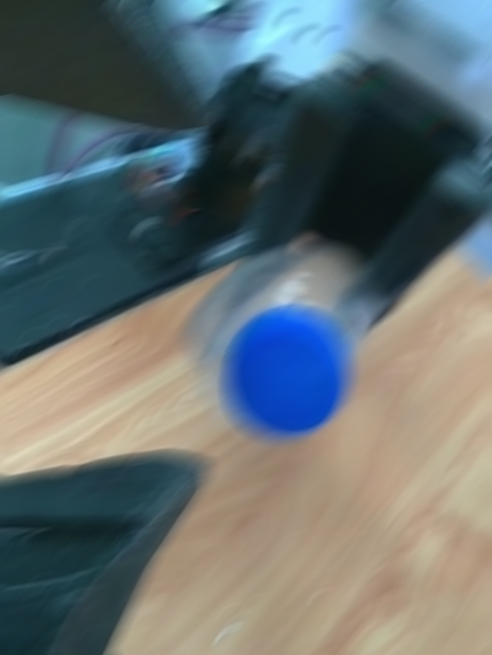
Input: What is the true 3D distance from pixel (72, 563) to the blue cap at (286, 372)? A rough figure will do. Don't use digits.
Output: Nine centimetres
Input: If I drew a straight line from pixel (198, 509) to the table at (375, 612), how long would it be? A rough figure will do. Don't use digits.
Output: Thirteen centimetres
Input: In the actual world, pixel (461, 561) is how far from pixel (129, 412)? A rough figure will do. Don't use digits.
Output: Twenty-seven centimetres
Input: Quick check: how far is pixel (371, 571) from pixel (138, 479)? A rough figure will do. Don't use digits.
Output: Thirty-nine centimetres
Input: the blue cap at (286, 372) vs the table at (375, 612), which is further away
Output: The table
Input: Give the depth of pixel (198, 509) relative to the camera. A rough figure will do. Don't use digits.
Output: Forty-five centimetres
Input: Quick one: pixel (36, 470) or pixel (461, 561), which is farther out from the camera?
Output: Pixel (461, 561)
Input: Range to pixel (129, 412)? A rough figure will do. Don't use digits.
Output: Forty-seven centimetres
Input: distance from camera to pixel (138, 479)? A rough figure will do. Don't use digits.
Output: Twelve centimetres
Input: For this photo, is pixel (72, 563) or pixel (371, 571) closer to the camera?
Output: Pixel (72, 563)
